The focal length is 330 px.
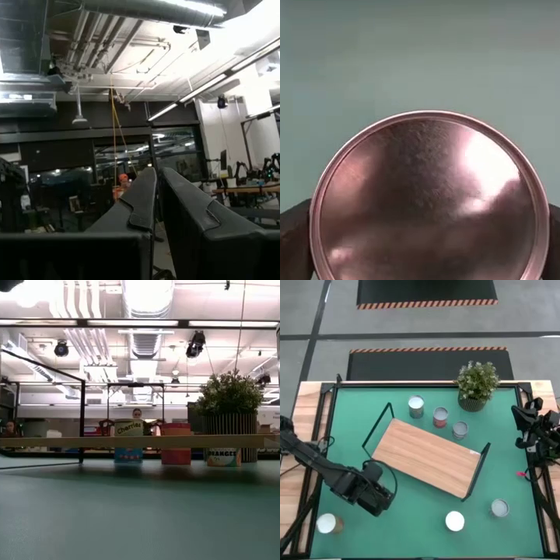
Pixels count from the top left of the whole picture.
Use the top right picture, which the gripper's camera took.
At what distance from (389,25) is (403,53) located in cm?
1.9

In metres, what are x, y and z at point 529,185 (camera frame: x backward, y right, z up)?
(-0.098, 0.032, -0.013)

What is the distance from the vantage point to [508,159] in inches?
3.93

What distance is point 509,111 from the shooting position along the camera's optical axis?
0.240 metres

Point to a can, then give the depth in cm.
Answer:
[428,222], 9.6 cm

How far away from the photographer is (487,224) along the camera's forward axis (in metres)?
0.096

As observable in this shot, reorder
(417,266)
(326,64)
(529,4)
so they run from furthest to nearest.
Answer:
(529,4) → (326,64) → (417,266)

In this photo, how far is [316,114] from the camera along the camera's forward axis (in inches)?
8.43

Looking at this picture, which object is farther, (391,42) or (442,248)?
(391,42)

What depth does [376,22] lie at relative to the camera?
21.7 cm

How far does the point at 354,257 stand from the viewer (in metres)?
0.092

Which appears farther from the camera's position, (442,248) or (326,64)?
(326,64)

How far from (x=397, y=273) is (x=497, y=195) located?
1.43 inches

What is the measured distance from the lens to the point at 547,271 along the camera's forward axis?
94 millimetres

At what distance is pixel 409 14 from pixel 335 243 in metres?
0.171

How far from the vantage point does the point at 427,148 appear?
10.0 centimetres

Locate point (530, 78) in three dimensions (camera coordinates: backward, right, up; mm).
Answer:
(-241, 77, 43)

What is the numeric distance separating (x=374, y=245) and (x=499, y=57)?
0.179m
